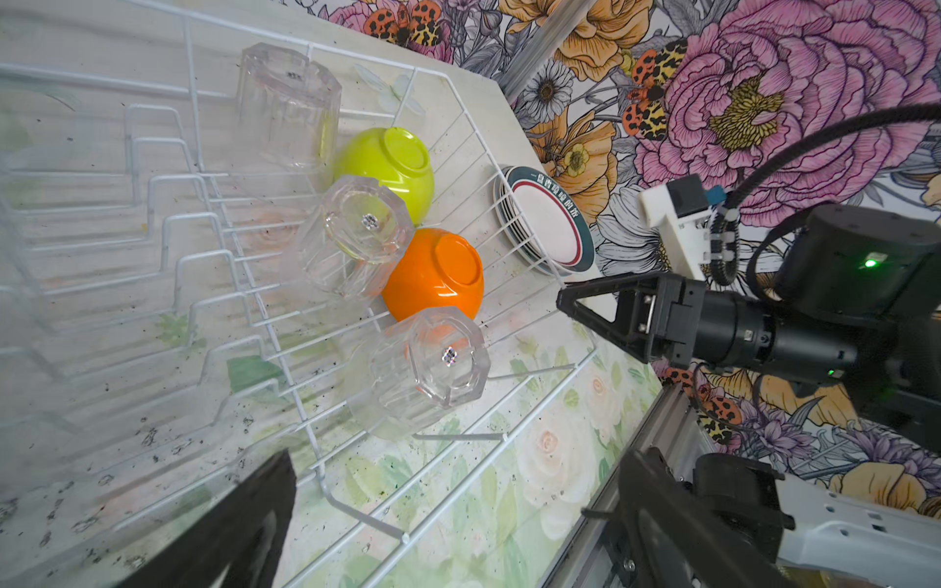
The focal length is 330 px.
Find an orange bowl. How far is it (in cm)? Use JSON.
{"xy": [436, 276], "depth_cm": 29.6}
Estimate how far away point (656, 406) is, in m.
0.59
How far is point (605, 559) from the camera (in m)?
0.37
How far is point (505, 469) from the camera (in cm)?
34.8
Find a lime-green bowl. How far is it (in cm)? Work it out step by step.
Location: (383, 154)
Opposite edges: (349, 143), (433, 190)
Size in pixels = √((433 − 349)² + (190 − 143)²) = 96 px
True size ≈ 9.2 cm
Depth = focal length × true size ÷ size in pixels = 330 × 9.2 ÷ 96 = 31.6 cm
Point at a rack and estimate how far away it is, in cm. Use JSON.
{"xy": [148, 223], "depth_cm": 24.2}
